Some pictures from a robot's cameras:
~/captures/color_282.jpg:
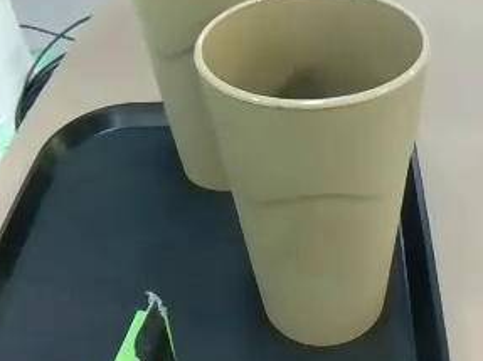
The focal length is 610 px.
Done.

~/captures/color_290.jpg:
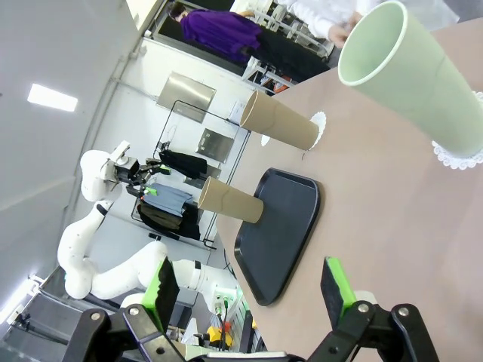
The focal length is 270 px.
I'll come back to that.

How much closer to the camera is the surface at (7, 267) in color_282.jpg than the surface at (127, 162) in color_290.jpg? 46 centimeters.
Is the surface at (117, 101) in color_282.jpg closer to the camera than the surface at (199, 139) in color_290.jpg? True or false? True.
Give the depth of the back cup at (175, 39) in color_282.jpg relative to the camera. Approximately 31 centimeters.
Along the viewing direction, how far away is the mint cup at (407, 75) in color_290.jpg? Approximately 16 centimeters.
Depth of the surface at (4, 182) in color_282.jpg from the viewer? Approximately 43 centimeters.
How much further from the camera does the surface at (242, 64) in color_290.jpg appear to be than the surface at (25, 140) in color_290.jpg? Approximately 217 centimeters.
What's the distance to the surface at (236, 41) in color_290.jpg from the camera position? Approximately 212 centimeters.
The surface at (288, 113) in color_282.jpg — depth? Approximately 19 centimeters.
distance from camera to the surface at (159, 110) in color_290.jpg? Approximately 401 centimeters.
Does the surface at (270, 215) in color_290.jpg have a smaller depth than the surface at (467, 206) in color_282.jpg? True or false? False.
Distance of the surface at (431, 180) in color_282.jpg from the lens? Approximately 38 centimeters.
